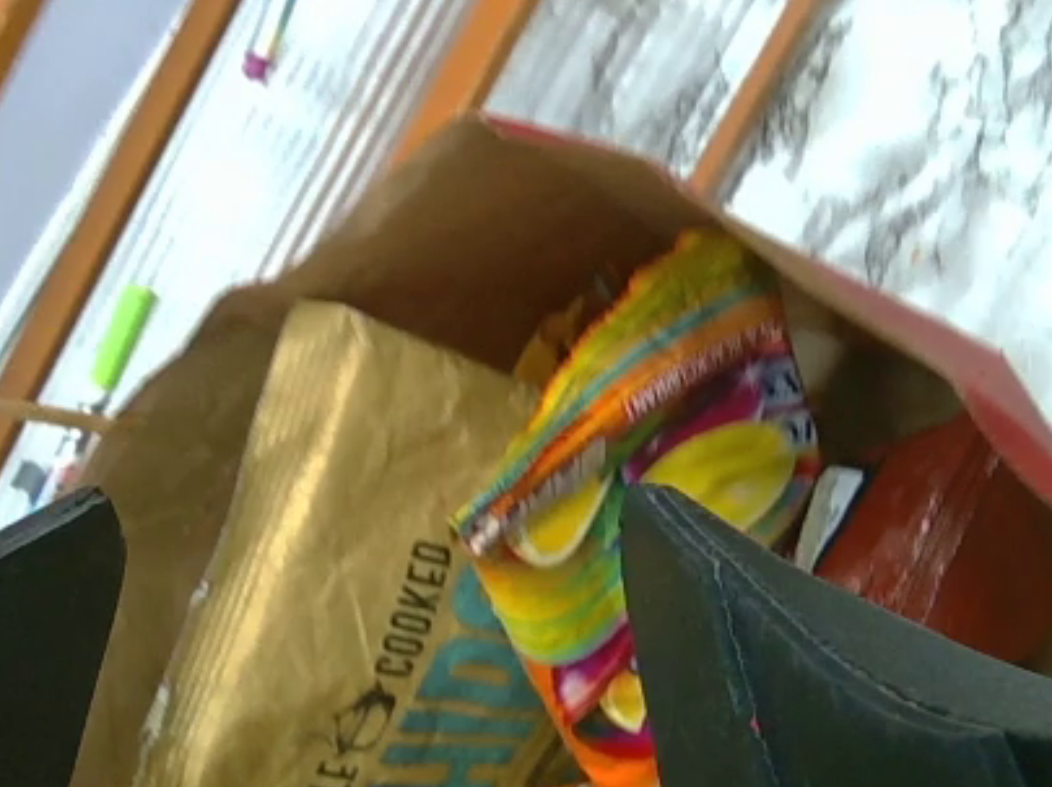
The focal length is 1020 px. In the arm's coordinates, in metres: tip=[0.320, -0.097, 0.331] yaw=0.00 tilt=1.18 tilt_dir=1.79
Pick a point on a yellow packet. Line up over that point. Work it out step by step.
Yellow packet: pixel (346, 738)
Spot straight below the gripper: (759, 592)
Offset right in the picture ≈ -0.081 m
Offset up in the picture ≈ -0.045 m
Picture right, in the arm's axes = (cos(yaw), sin(yaw)) = (cos(0.00), sin(0.00)) = (1.000, 0.000)
Picture up, in the arm's axes = (-sin(yaw), cos(yaw)) = (0.000, 1.000)
Move = offset right · picture right + offset up · picture up = -0.081 · (1.000, 0.000) + (-0.045) · (0.000, 1.000) = (-0.081, -0.045) m
Target = tip + move = (0.320, -0.097) + (-0.081, -0.045) = (0.239, -0.142) m
Distance to move = √((-0.081)² + (-0.045)²) = 0.093 m
Lined up before moving (within 0.02 m)? 0.093 ≥ 0.02, so no
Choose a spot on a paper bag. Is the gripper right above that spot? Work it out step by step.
Paper bag: pixel (474, 240)
Spot straight below the gripper: (759, 592)
Offset right in the picture ≈ -0.028 m
Offset up in the picture ≈ 0.084 m
Picture right, in the arm's axes = (cos(yaw), sin(yaw)) = (cos(0.00), sin(0.00)) = (1.000, 0.000)
Picture up, in the arm's axes = (-sin(yaw), cos(yaw)) = (0.000, 1.000)
Move = offset right · picture right + offset up · picture up = -0.028 · (1.000, 0.000) + 0.084 · (0.000, 1.000) = (-0.028, 0.084) m
Target = tip + move = (0.320, -0.097) + (-0.028, 0.084) = (0.292, -0.013) m
Distance to move = √((-0.028)² + 0.084²) = 0.089 m
Lined up (within 0.02 m)? 0.089 ≥ 0.02, so no
